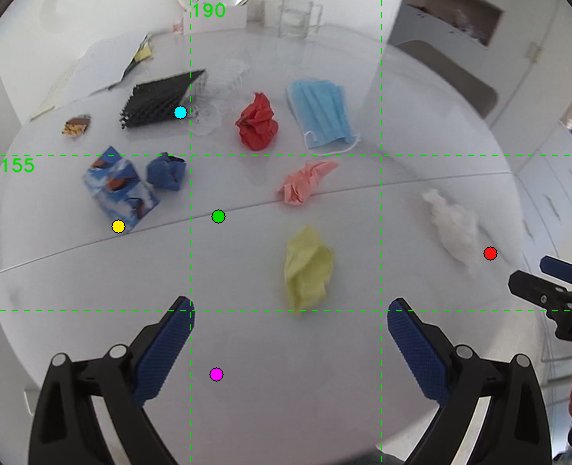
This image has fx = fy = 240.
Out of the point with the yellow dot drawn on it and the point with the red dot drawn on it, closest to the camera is the point with the yellow dot drawn on it.
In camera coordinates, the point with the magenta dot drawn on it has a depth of 15.5 cm.
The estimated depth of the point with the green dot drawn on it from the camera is 21.9 cm.
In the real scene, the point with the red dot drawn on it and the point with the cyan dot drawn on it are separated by 42.9 cm, point to point.
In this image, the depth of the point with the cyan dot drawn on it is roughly 23.7 cm.
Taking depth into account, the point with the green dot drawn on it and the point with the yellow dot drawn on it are 10.7 cm apart.
